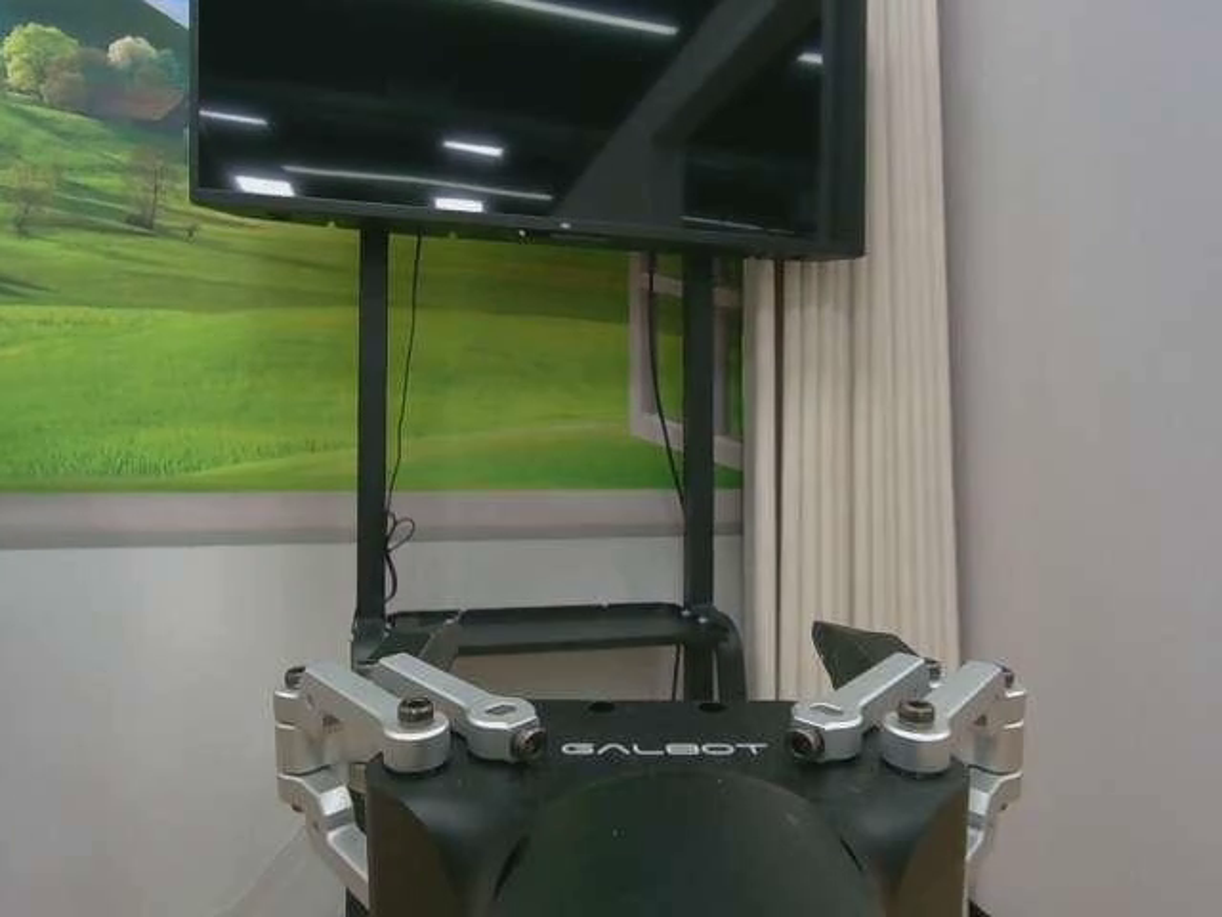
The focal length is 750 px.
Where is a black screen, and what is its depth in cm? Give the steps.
Location: (518, 113)
Opposite edges: (189, 128), (863, 128)
Apparent size = 863 - 189 = 674 px
True size ≈ 94.7 cm
Depth = focal length × true size / apparent size = 750 × 94.7 / 674 = 105.4 cm
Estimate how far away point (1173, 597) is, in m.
0.938
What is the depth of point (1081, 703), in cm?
107.0
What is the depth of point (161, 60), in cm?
115.0
